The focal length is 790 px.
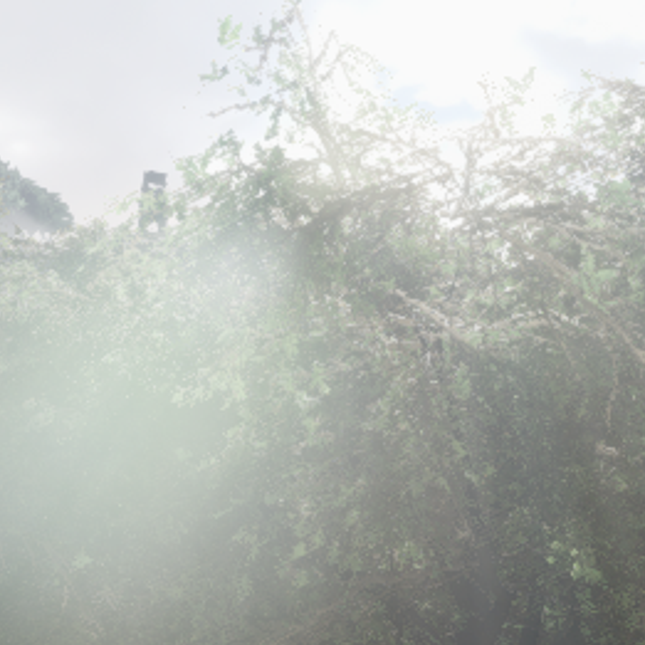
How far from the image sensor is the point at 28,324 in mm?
6512

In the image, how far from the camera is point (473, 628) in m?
7.75

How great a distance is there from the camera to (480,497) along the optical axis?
16.7 feet

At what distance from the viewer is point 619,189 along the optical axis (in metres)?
3.41

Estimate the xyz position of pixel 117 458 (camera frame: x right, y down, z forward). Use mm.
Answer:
(-1542, 946, 6002)

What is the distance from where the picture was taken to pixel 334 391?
452cm

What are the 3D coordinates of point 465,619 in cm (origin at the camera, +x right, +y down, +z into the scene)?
(128, 262, 780)

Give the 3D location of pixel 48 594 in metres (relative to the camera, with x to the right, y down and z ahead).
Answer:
(-3.39, 3.20, 10.10)

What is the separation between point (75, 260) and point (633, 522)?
32.6ft

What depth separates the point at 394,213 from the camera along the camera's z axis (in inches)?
132

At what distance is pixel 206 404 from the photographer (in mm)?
6706

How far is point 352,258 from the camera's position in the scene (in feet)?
9.62

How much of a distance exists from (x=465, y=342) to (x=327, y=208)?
116 cm

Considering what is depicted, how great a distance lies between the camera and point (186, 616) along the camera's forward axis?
22.9 feet
